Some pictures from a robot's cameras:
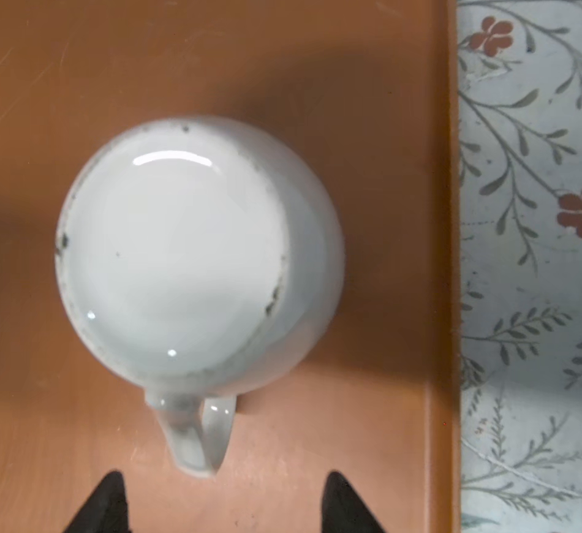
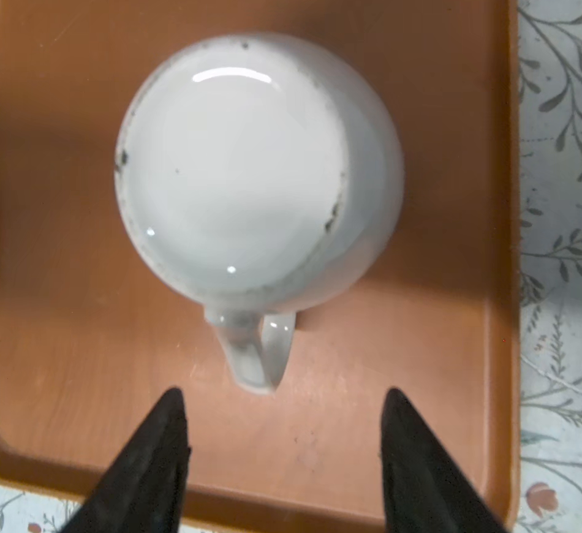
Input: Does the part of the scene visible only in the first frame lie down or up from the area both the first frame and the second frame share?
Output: Up.
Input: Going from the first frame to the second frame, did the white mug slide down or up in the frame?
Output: Up.
